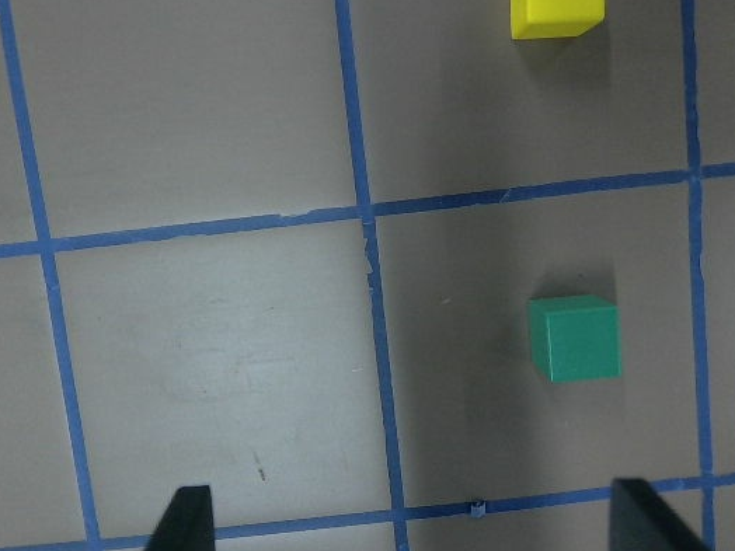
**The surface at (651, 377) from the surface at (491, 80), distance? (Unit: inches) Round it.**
10 inches

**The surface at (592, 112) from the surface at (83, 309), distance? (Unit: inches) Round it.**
16 inches

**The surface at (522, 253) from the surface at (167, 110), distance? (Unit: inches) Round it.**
11 inches

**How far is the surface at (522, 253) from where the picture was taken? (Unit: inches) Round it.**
19 inches

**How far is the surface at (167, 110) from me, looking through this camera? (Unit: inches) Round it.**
18 inches

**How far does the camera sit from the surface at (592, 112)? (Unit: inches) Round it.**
18 inches

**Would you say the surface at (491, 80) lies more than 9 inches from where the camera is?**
Yes

